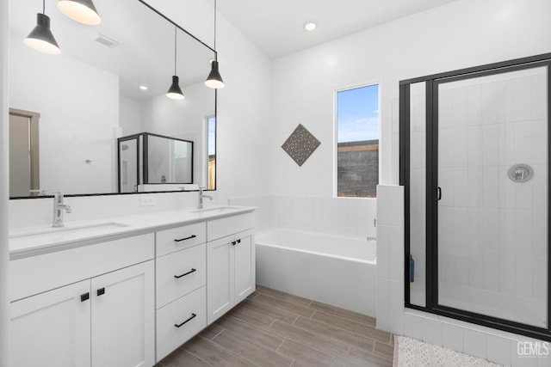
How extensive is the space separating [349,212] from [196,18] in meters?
2.66

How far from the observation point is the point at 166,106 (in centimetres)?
206

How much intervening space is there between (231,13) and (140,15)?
107 centimetres

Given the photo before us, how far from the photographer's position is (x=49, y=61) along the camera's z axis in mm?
1414

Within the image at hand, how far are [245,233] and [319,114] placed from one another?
1883mm

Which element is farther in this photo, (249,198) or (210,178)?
(249,198)

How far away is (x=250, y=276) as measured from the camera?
7.34ft

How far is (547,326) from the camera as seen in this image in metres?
1.54

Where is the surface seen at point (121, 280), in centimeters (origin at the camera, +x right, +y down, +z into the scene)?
(-80, 50, 125)

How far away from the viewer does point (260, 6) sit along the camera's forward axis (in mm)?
2510

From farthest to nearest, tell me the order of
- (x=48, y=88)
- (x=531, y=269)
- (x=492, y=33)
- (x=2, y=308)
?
1. (x=492, y=33)
2. (x=531, y=269)
3. (x=48, y=88)
4. (x=2, y=308)

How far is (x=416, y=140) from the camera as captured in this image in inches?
74.9

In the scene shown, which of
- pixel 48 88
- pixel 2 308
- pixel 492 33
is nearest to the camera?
pixel 2 308

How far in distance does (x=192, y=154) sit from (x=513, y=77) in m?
2.66

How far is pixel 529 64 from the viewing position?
5.08ft

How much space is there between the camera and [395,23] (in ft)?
8.79

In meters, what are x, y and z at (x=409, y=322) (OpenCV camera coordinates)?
(1.00, 1.04, 1.80)

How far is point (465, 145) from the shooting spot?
197 cm

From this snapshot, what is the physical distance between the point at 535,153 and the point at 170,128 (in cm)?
280

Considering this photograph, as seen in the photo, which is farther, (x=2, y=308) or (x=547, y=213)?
(x=547, y=213)

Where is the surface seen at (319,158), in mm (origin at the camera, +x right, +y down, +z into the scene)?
(582, -328, 3170)

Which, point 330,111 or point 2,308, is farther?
point 330,111

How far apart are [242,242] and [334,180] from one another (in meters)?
1.54
